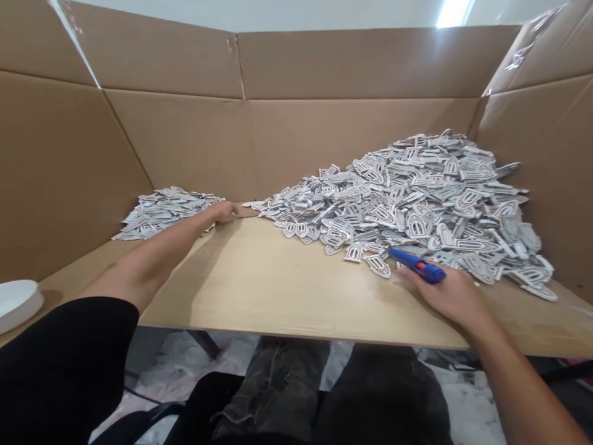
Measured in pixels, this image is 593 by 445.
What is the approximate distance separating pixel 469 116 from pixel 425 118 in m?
0.13

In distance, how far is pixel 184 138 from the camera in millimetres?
631

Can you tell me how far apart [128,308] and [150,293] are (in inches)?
1.48

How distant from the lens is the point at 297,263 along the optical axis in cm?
44.3

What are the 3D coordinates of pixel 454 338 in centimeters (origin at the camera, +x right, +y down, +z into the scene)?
(23.1, 22.4, 28.7)

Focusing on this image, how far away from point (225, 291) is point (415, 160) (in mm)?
648

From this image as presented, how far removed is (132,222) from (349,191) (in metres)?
0.63

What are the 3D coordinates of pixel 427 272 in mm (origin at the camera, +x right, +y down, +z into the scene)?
(198, 101, 298)

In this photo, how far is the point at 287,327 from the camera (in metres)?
0.30

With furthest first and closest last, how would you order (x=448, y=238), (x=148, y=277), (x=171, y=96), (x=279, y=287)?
(x=171, y=96), (x=448, y=238), (x=279, y=287), (x=148, y=277)

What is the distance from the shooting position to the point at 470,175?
19.45 inches

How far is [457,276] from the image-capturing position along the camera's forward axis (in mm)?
291

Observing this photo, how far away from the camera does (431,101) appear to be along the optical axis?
1.976 feet

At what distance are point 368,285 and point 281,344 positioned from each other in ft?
0.77

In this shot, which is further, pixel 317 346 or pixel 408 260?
pixel 317 346

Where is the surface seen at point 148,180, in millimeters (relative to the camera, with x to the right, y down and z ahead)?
(-499, -187, 658)

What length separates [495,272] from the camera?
1.289 feet

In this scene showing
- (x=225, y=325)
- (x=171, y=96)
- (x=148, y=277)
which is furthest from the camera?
(x=171, y=96)

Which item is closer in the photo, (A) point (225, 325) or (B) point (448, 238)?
(A) point (225, 325)

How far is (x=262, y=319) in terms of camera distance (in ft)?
1.04

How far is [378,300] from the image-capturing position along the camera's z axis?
352 mm

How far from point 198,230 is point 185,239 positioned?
5.1 cm
